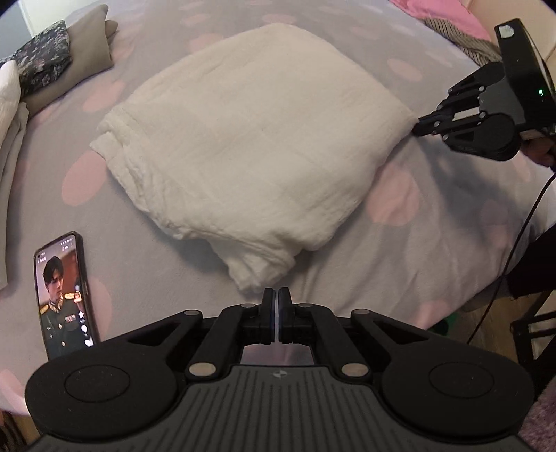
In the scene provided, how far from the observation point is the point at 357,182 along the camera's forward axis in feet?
0.704

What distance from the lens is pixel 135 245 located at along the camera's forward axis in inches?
8.66

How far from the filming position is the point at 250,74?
228 millimetres

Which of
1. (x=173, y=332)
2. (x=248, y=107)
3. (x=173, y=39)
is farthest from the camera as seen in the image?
(x=173, y=39)

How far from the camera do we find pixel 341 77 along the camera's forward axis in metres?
0.240

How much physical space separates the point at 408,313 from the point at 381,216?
101mm

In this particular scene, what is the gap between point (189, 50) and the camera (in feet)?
1.119

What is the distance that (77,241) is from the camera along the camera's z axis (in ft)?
0.674

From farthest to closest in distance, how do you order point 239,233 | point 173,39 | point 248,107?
point 173,39 → point 248,107 → point 239,233

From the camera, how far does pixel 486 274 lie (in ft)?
0.809

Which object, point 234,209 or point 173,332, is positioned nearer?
point 173,332

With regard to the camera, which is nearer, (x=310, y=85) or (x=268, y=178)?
(x=268, y=178)

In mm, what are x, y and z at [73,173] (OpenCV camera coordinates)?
(-256, -77, 240)

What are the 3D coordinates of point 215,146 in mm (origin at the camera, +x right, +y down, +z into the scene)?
(-52, -72, 198)

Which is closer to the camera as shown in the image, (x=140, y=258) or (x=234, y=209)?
(x=234, y=209)

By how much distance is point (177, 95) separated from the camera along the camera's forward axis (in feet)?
0.690

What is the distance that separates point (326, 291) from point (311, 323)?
127 millimetres

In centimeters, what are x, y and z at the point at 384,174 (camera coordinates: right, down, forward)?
(11.7, -6.9, 27.1)

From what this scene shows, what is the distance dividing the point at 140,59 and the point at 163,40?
0.080 meters

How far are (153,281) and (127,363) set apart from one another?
17.1 centimetres

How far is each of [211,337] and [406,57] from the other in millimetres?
589

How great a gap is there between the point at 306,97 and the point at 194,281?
0.655 ft

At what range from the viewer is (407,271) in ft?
0.769
